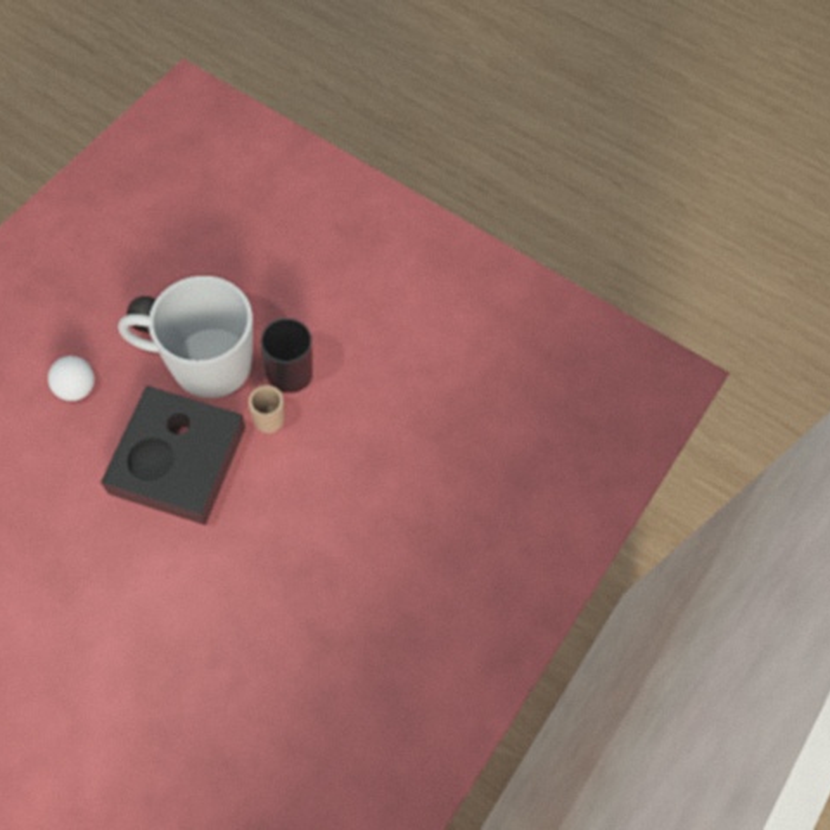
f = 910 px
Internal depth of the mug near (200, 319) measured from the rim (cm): 8.5 cm
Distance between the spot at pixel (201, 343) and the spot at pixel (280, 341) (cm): 9.0 cm
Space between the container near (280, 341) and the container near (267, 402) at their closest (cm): 1.6 cm
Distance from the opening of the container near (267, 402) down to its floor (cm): 3.8 cm
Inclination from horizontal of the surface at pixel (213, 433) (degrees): 0 degrees
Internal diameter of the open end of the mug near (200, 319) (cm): 9.3 cm
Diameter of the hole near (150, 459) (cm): 4.6 cm
